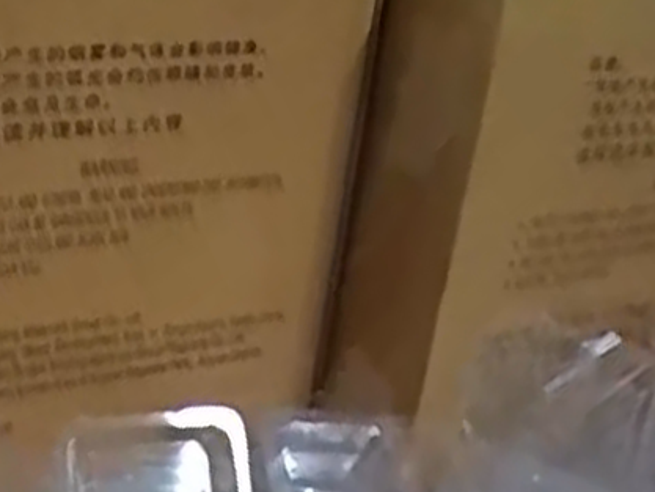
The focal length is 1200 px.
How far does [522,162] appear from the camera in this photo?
0.601 metres

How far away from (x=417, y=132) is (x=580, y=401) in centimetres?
16.5

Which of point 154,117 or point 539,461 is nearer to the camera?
point 154,117

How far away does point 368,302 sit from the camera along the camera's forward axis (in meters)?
0.655

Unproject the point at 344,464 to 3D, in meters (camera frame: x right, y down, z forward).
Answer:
(0.006, 0.106, 0.614)

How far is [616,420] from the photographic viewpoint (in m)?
0.673

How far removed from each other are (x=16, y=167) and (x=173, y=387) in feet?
0.530

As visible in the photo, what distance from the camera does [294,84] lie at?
585mm

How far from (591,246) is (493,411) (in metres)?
0.098

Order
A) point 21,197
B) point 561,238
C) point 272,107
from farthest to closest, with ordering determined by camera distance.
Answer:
point 561,238
point 272,107
point 21,197

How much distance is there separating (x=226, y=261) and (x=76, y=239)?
0.288 feet

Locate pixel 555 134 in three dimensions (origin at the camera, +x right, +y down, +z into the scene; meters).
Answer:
(0.106, -0.054, 0.607)

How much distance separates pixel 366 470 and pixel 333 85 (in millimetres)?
187

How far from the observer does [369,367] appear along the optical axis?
0.652 metres

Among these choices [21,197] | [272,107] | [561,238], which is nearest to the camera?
[21,197]

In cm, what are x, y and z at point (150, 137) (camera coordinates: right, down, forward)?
(-8.1, -5.0, 55.1)

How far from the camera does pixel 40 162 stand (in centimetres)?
52.2

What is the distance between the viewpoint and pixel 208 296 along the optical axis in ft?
2.005

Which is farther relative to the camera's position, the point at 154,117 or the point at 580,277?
the point at 580,277

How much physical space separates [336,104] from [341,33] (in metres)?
0.038

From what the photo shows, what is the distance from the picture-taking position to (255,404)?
2.154ft

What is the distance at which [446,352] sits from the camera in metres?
0.623
